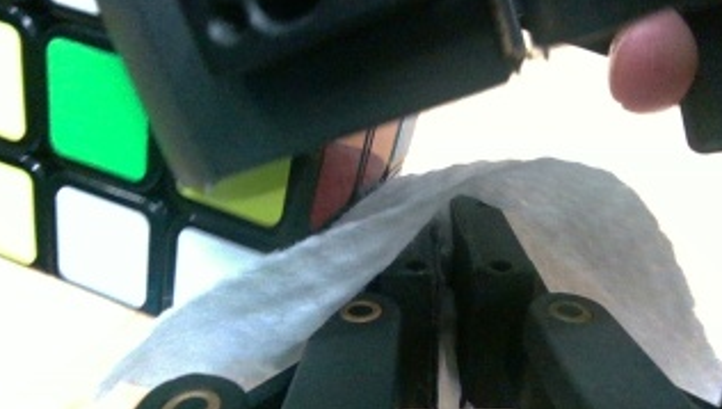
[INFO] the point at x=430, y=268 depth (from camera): 0.088m
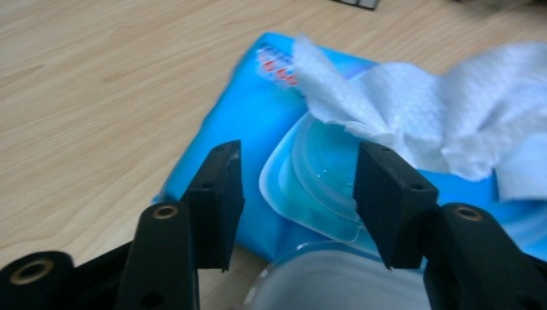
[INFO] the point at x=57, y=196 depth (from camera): 0.181m
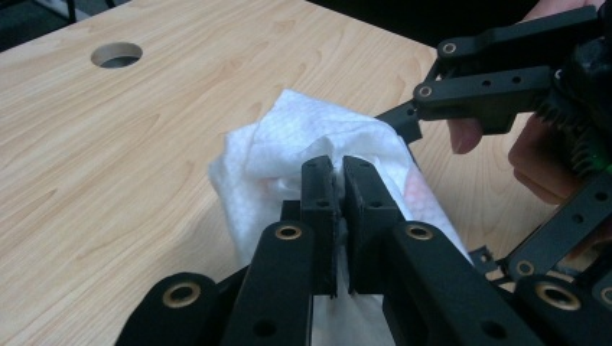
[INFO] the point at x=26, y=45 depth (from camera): 0.323m
